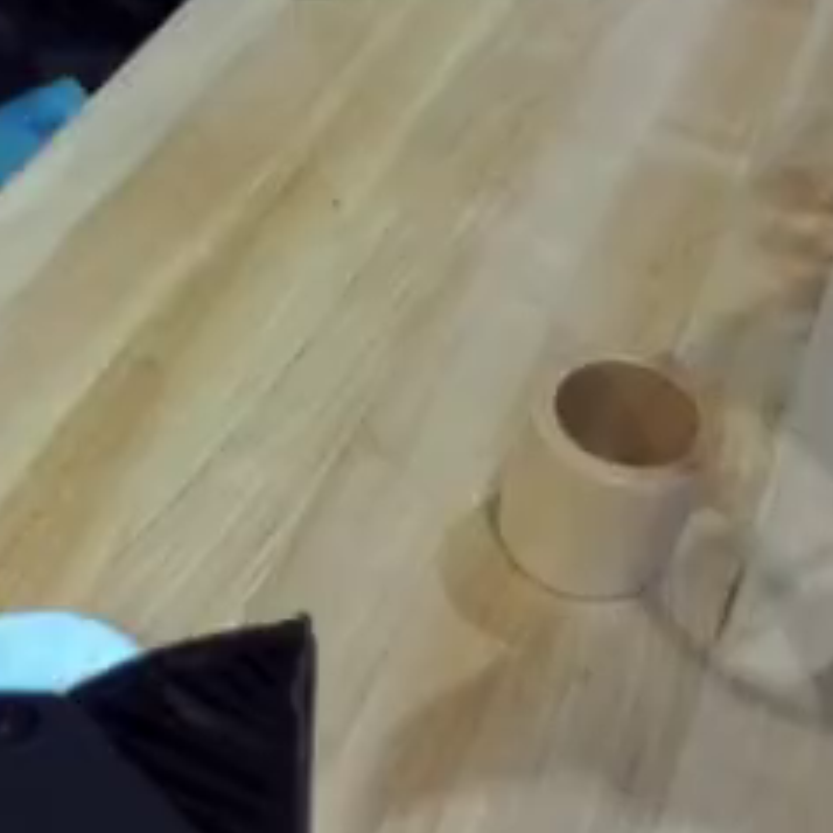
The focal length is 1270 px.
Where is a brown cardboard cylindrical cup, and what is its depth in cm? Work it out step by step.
Location: (600, 474)
Opposite edges: (550, 589), (655, 368)
Span in the image = sqrt((655 - 550)^2 + (589 - 368)^2) = 245 px
True span ≈ 7.6 cm
Depth = focal length * true span / span in the image = 1270 * 7.6 / 245 = 39.4 cm
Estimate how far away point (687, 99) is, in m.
0.579
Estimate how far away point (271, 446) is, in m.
0.441
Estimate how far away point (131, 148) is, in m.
0.534
